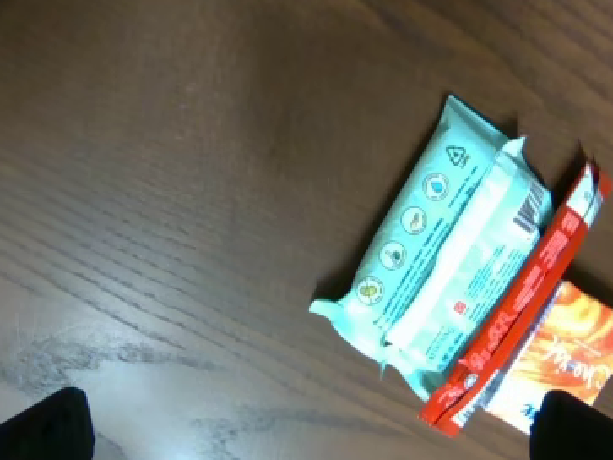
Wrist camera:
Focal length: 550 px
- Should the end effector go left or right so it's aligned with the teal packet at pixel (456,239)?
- Right!
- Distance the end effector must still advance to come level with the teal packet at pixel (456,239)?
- I'd say 15.4 centimetres.
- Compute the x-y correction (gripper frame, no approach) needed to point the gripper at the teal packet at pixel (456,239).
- Move the gripper 6.9 centimetres to the right and 4.5 centimetres down.
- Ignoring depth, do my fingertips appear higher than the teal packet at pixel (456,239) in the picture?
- No.
